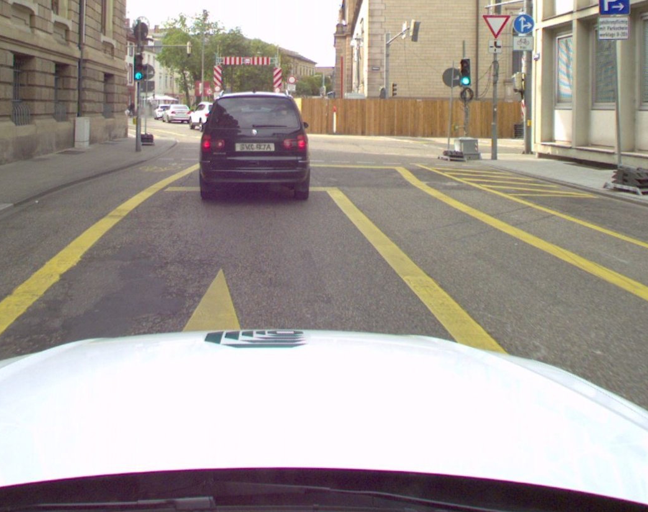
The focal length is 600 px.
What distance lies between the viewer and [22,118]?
1464cm

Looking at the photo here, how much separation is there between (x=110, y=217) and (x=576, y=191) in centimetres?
872

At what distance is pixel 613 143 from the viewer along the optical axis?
16.1m

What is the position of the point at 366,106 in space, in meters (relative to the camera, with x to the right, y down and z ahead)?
(2.20, -8.02, 32.56)

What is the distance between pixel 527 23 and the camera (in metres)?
17.9

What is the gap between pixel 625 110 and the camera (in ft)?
49.4

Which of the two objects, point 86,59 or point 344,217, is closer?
point 344,217

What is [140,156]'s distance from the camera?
17.0 metres

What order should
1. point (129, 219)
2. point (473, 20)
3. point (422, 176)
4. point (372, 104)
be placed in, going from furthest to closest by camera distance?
point (473, 20) > point (372, 104) > point (422, 176) > point (129, 219)

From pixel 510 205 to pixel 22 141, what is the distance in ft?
37.2

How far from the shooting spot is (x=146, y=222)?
7687 mm

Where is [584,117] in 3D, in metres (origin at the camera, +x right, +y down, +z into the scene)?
(6.95, -3.79, 16.95)

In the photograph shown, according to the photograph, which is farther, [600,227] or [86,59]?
[86,59]

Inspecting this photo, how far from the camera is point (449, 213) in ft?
29.7

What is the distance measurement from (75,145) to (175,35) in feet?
153

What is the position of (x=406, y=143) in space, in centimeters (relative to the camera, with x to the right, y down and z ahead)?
(351, -492, 2675)

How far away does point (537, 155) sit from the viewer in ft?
64.5

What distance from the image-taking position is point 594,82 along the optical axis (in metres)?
16.5

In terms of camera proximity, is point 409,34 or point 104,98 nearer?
point 104,98

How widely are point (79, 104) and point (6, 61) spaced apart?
630 centimetres

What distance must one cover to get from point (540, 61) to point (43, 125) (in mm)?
14810

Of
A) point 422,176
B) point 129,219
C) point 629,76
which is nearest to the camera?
point 129,219

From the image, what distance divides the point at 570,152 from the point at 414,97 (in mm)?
21221
